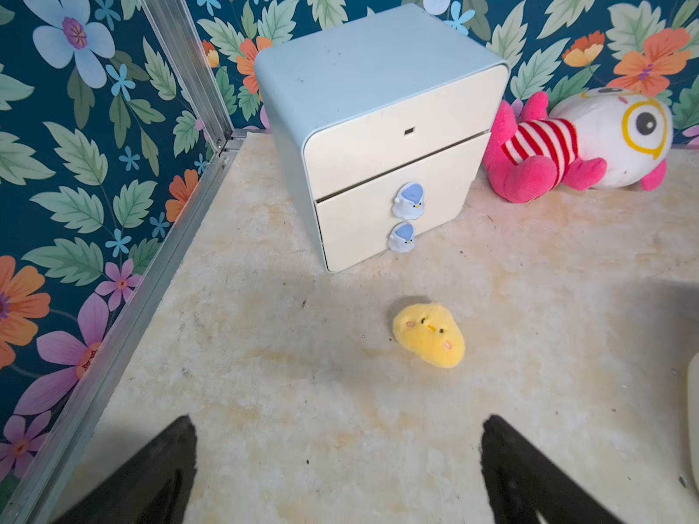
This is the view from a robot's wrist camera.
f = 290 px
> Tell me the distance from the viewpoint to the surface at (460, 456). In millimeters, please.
233
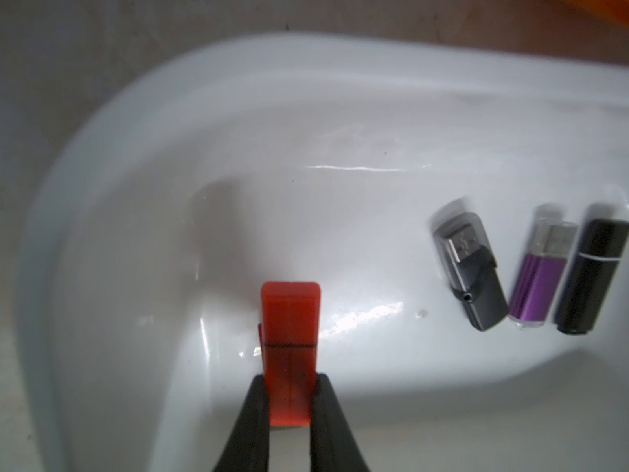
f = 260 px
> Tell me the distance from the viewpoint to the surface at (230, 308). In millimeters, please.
113
